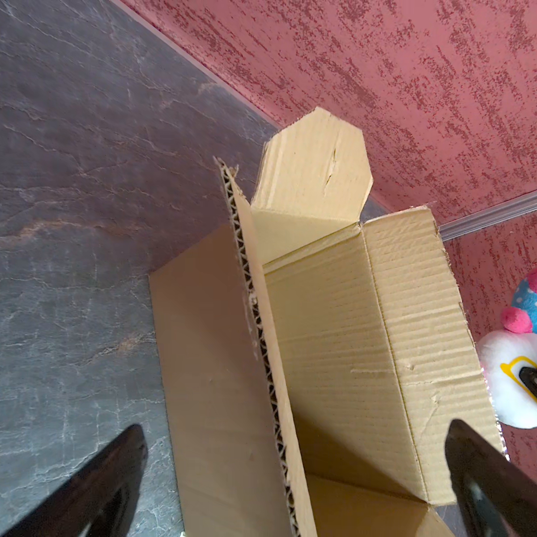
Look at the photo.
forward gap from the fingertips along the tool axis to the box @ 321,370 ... 16.9 centimeters
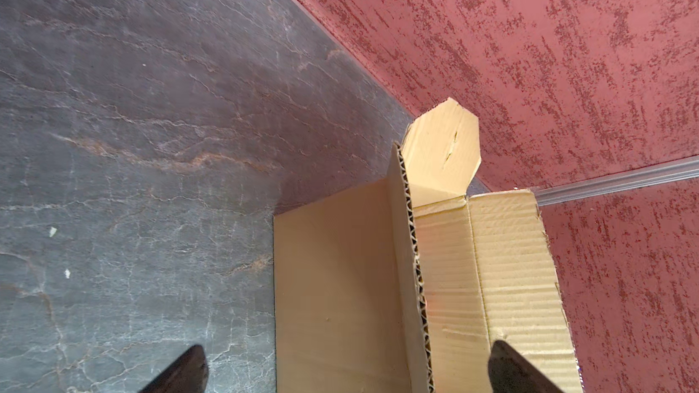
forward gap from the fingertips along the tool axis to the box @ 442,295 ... 16.5 centimeters
